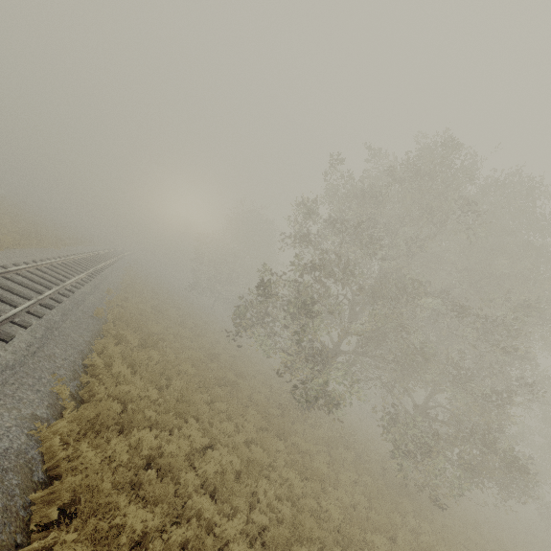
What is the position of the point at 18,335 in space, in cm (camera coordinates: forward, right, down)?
(732, -631, 150)

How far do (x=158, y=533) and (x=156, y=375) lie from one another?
539 centimetres

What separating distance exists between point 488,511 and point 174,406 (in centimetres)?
2197

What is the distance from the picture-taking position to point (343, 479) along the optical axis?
1065 centimetres

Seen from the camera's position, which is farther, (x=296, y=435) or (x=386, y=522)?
(x=296, y=435)

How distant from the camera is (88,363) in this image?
8544 millimetres

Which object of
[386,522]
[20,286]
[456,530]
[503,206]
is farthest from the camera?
[503,206]

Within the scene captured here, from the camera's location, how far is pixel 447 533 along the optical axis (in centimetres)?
1207

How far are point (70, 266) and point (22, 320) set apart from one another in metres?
11.9

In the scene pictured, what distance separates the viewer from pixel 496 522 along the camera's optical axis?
17.7m

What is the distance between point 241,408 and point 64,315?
280 inches

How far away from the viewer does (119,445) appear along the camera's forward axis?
5.70 meters

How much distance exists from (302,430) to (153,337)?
8403 mm

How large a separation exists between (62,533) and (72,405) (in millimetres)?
3343

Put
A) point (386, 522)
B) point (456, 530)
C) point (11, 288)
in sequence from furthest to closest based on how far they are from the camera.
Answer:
point (456, 530) → point (11, 288) → point (386, 522)

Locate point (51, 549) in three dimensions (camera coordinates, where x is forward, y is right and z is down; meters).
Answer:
(3.78, -2.90, 3.55)

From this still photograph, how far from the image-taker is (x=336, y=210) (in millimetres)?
17716

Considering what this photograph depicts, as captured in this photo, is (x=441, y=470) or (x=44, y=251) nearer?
(x=441, y=470)

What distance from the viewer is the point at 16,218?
26316 mm

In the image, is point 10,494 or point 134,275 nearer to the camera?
point 10,494

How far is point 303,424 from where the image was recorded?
15.8m
